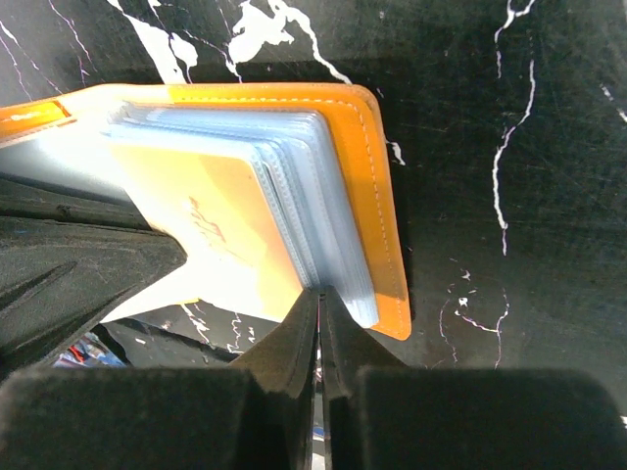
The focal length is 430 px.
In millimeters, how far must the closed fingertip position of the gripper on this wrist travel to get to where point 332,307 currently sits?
31

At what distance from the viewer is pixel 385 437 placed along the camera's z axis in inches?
1.18

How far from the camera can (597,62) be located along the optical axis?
0.075m

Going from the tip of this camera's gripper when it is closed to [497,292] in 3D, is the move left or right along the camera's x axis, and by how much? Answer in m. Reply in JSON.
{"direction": "right", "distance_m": 0.054}

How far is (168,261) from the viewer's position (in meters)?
0.151

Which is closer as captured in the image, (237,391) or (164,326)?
(237,391)

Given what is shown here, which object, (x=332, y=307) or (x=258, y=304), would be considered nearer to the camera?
(x=332, y=307)

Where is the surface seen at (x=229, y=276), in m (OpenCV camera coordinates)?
(-0.030, 0.015, 0.155)

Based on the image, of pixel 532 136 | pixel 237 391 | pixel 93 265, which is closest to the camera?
pixel 237 391

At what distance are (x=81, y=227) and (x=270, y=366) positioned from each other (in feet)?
0.291

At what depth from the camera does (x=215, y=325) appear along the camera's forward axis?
0.243 meters

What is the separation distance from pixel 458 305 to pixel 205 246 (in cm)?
8.8

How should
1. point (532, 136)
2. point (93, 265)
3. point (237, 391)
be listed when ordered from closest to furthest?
point (237, 391) → point (532, 136) → point (93, 265)

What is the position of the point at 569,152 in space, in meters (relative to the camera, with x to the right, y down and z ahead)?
(0.055, -0.018, 0.089)

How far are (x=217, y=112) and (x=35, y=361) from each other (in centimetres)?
10.0

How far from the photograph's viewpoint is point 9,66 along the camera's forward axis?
0.486 ft

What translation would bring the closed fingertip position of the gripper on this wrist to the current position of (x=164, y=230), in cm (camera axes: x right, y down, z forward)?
(-5.4, -2.2, 0.0)

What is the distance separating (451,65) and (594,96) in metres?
0.028

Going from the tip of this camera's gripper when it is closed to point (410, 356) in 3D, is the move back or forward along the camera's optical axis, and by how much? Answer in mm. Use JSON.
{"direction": "forward", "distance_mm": 29}

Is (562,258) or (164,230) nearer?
(562,258)

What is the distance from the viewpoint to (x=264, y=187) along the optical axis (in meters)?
0.108

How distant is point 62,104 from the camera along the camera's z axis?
131 mm

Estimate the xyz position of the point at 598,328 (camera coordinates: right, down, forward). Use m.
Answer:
(0.084, 0.027, 0.121)

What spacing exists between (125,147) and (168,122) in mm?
15

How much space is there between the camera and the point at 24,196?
0.134 meters

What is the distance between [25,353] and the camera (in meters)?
0.138

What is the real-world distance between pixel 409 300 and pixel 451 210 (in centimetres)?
4.7
